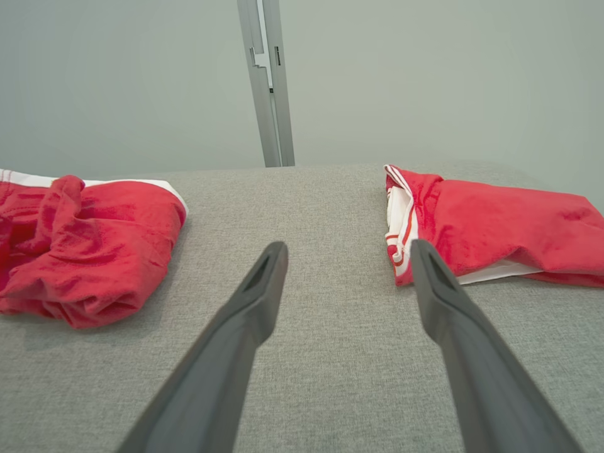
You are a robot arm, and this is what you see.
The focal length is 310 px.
Operator: which of the spot at 447,190 and the spot at 587,180 does the camera see from farther away
Robot: The spot at 587,180
Operator: What depth does the camera see the spot at 137,76 at? Roughly is fine.
Robot: 689 millimetres
Operator: Let me know the depth of the spot at 504,148. Roughly is fine.
Robot: 701 millimetres
Operator: Tell me the distance from the viewpoint to the spot at 414,189. Roughly is fine.
Robot: 312 millimetres
Operator: what is distance of the spot at 496,132 to the camera
Roughly is fine.
Robot: 684 millimetres
Operator: I'd like the distance from the camera to the spot at 19,129. Roughly is fine.
Robot: 774 millimetres
Operator: Any idea how far the spot at 496,132 is from the spot at 137,76? Roughly is fine.
Robot: 816 millimetres
